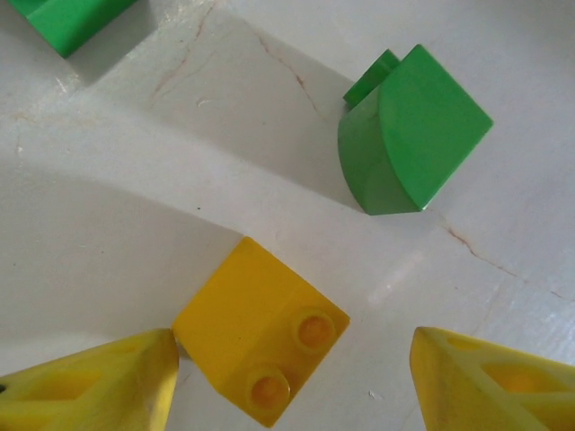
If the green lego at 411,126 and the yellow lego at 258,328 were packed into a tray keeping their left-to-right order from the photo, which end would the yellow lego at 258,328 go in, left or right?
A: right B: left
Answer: B
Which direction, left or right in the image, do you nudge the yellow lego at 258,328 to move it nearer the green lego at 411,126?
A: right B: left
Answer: A
